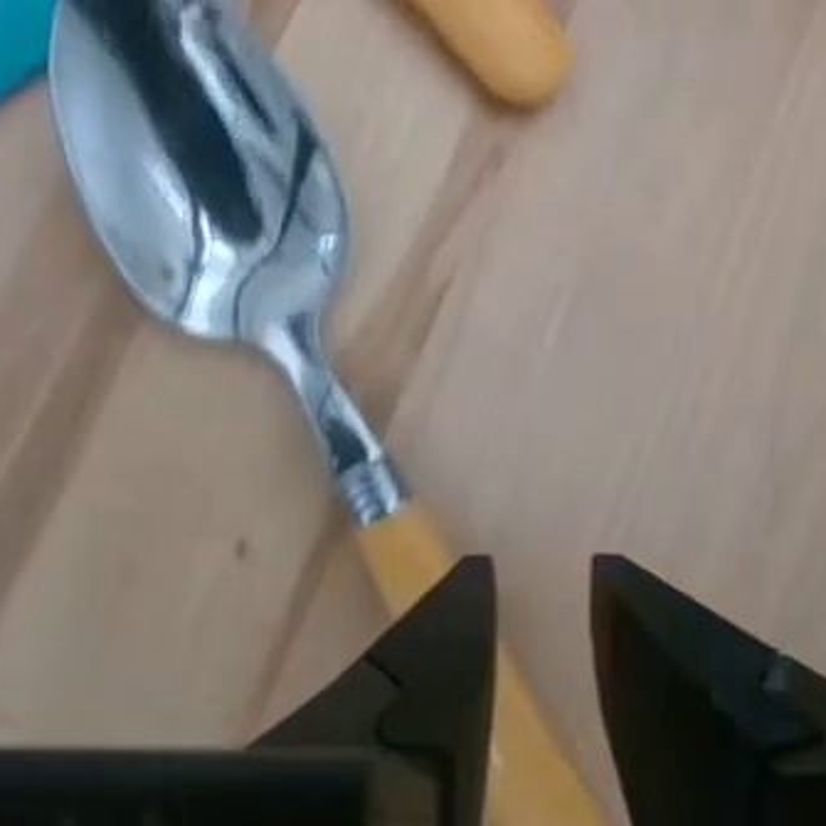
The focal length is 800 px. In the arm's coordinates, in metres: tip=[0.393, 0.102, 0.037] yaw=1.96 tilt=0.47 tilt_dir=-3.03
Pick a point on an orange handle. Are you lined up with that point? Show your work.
Orange handle: pixel (408, 560)
Where the gripper would land: (490, 566)
Error right in the image ≈ -0.017 m
Error up in the image ≈ 0.001 m
Image right, in the arm's axes = (cos(yaw), sin(yaw)) = (cos(1.96), sin(1.96)) = (-0.379, 0.925)
Image up, in the arm's axes = (-sin(yaw), cos(yaw)) = (-0.925, -0.379)
Move = error right * image right + error up * image up = -0.017 * (-0.379, 0.925) + 0.001 * (-0.925, -0.379) = (0.006, -0.016) m
Goal = tip + move = (0.393, 0.102) + (0.006, -0.016) = (0.399, 0.086) m
Distance to move = sqrt(0.006^2 + (-0.016)^2) = 0.017 m
Lined up (within 0.02 m)? 0.017 < 0.02, so yes
